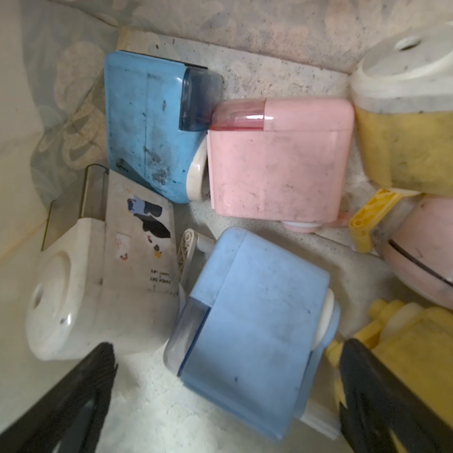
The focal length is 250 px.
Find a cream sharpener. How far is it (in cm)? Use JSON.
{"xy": [105, 283], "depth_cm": 11.8}
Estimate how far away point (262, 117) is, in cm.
13.4
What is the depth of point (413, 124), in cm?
11.3
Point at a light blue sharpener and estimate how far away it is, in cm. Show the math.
Location: (254, 314)
Endpoints: (185, 295), (318, 365)
Apparent span = sqrt((318 - 185)^2 + (365 - 295)^2) = 150 px
Real span: about 7.5 cm
Depth = focal length * real span / apparent span = 250 * 7.5 / 150 = 12.5 cm
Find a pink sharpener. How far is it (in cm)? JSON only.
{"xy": [278, 164], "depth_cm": 13.9}
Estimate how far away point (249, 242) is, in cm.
13.8
